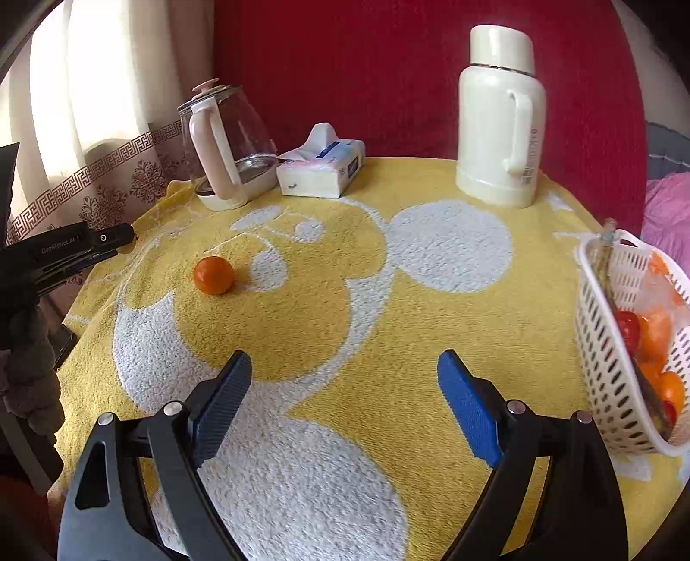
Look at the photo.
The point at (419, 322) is 0.0 in above the table.
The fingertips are 1.4 in off the table.
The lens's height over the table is 6.0 in.
